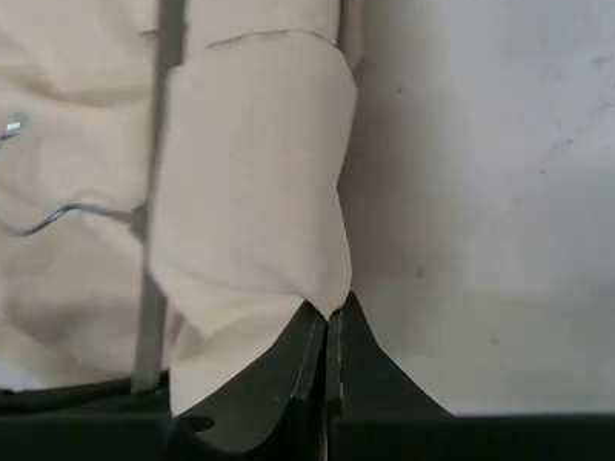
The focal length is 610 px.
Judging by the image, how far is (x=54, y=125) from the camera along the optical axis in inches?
10.61

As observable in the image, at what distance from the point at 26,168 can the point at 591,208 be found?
0.245m

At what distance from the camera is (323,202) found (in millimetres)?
161

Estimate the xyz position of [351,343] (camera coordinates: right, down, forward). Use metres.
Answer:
(0.008, 0.020, 0.108)

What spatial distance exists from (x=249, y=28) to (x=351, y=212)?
3.08 inches

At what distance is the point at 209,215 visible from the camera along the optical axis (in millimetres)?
168

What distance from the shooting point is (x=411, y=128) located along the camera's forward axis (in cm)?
19.8

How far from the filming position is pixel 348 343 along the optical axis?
4.24 inches

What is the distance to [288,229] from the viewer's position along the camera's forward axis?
15.7 centimetres

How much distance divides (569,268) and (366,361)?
0.330ft

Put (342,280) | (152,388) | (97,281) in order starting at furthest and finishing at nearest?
(97,281) > (152,388) > (342,280)

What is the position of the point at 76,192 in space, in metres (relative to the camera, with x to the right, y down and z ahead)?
(-0.101, -0.017, 0.276)

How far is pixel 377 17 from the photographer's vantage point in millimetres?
197

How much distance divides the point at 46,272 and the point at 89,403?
0.082 metres

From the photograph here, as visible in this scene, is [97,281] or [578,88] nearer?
[578,88]

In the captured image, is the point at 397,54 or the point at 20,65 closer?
the point at 397,54

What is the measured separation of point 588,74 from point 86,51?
0.199 m

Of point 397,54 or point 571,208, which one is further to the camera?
point 397,54

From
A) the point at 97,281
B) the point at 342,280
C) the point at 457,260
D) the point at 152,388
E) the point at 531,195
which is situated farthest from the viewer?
the point at 97,281

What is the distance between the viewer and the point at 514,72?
0.558 feet

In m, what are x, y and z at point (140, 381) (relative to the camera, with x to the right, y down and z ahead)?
(-0.070, 0.064, 0.261)

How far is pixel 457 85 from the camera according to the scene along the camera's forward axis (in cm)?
18.3

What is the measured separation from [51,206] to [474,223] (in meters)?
0.197
